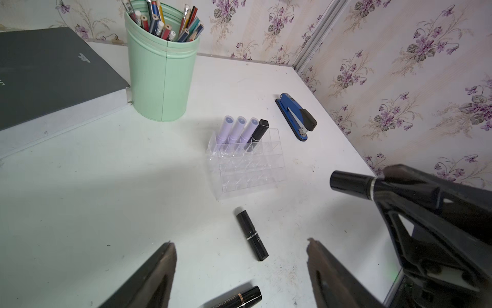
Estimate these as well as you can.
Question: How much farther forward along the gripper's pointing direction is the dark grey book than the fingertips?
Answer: Around 0.228 m forward.

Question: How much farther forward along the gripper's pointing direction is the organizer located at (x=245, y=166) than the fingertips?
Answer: Around 0.254 m forward.

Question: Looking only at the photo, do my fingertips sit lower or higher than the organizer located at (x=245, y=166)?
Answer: In the photo, the fingertips appear lower than the organizer located at (x=245, y=166).

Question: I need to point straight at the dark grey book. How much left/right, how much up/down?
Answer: Shift 0.292 m left and 0.068 m up.

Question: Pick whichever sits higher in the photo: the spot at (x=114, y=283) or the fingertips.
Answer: The fingertips are higher in the photo.

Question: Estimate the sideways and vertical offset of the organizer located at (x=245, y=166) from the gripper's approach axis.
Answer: It's 0.005 m right and 0.104 m down in the gripper's frame.

